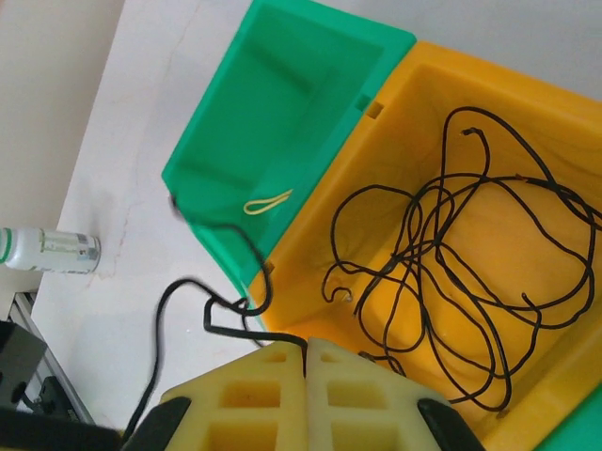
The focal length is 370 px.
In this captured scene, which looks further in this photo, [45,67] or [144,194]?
[45,67]

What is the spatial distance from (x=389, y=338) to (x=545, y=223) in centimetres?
10.2

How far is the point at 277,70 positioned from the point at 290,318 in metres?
0.165

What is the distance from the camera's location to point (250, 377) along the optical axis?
7.2 cm

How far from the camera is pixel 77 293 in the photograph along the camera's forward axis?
0.482 metres

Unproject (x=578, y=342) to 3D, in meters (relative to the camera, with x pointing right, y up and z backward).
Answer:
(0.083, -0.035, -0.109)

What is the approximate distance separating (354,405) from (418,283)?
0.147m

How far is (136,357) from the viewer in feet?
1.241

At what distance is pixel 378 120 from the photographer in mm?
158

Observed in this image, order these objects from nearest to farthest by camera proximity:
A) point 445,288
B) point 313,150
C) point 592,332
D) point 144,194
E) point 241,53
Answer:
point 592,332
point 445,288
point 241,53
point 313,150
point 144,194

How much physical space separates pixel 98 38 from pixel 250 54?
491mm

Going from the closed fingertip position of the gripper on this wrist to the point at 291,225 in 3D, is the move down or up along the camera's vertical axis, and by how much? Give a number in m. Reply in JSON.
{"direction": "up", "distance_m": 0.034}

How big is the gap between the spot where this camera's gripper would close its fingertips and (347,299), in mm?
144

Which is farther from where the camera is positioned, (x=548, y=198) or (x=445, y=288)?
(x=445, y=288)

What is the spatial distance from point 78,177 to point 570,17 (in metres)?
0.580

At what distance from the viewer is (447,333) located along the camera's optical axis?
0.198m

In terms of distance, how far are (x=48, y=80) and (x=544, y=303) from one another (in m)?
0.675

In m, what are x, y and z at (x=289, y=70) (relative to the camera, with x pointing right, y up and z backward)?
(-0.007, 0.109, -0.259)

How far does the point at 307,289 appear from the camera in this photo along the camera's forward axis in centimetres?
20.4

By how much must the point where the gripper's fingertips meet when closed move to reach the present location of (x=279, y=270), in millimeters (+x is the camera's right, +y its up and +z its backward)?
(-11, 12, -85)

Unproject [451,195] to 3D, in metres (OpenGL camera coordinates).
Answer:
(0.085, 0.016, -0.204)

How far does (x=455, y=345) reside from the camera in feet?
0.637

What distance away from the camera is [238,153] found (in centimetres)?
27.5

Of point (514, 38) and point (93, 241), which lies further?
point (93, 241)

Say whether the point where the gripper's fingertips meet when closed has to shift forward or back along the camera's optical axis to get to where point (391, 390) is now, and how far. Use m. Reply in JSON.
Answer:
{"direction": "back", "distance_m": 0.027}

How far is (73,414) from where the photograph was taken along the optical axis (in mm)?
436

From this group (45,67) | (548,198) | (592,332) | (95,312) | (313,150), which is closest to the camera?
(592,332)
